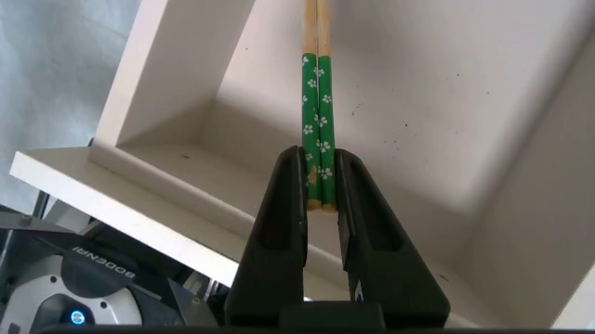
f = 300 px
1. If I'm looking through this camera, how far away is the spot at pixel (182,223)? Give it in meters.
0.190m.
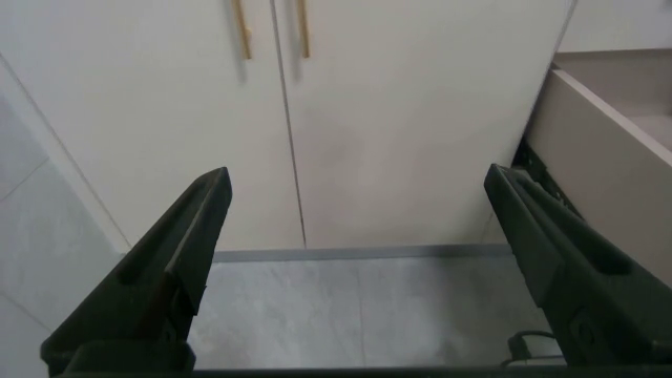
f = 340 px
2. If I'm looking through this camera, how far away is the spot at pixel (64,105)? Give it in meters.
0.522m.
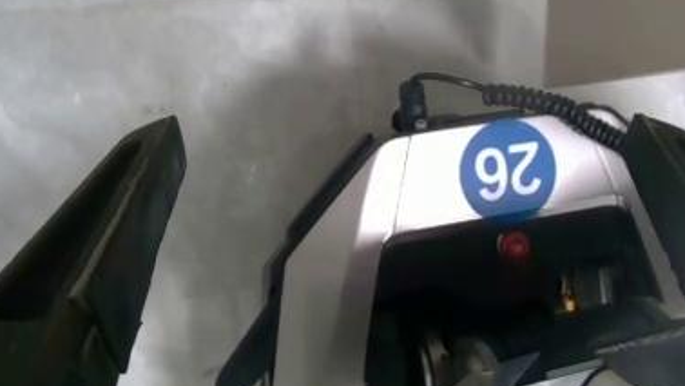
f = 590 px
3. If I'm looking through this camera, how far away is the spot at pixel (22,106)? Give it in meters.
0.671m.
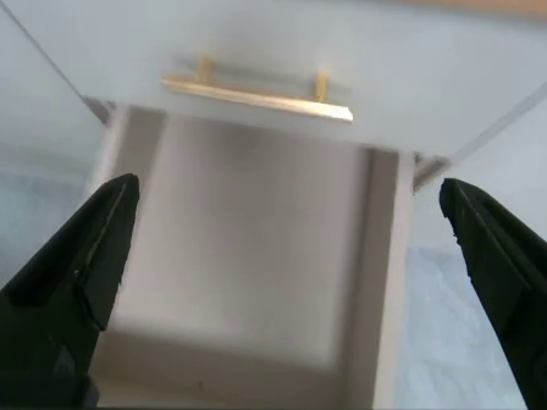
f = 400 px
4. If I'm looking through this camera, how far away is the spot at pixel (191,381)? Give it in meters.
0.516m.
